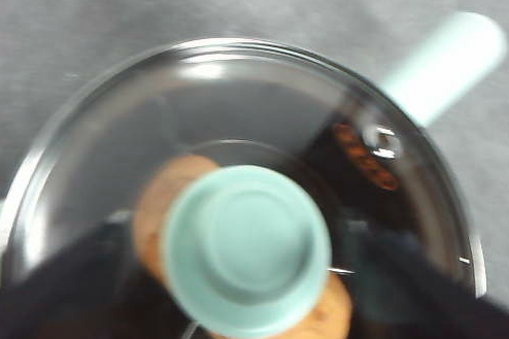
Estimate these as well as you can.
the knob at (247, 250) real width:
48 mm
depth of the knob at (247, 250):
118 mm
